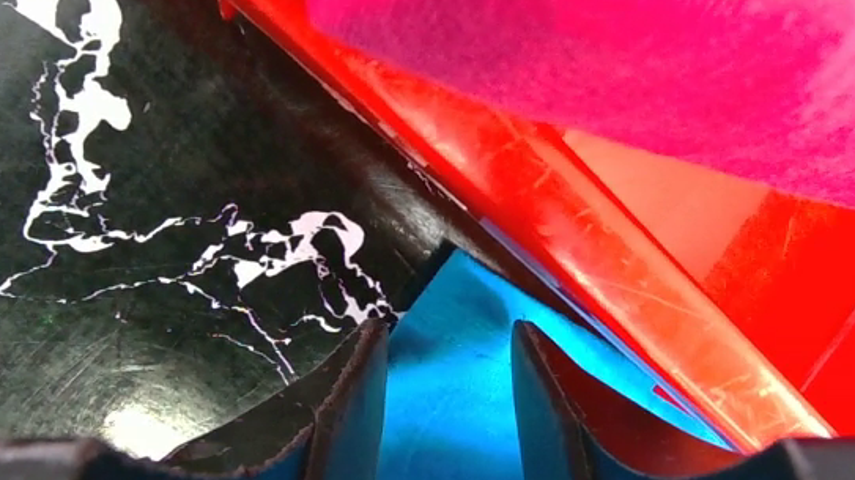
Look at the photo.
* **gripper lateral delta to the red bin seen at (575, 211):** 1.7 cm right.
